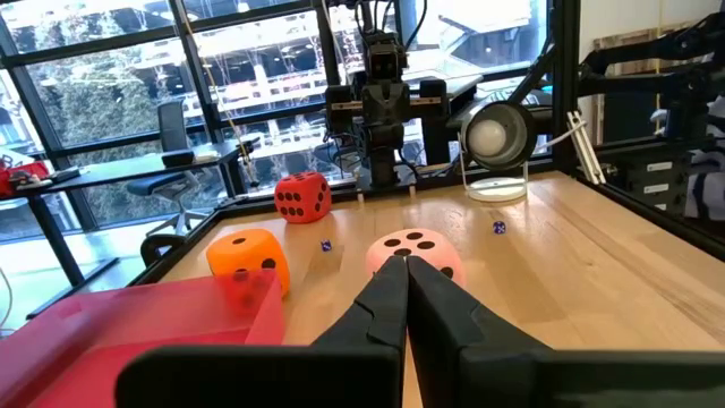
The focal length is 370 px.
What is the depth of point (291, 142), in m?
3.42
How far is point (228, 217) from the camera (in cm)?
85.8
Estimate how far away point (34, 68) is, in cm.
326.2
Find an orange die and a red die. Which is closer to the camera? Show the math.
Orange die: at (247, 251), depth ≈ 43.9 cm
Red die: at (303, 197), depth ≈ 70.7 cm
Compare the depths: 43.9 < 70.7
Closer: orange die
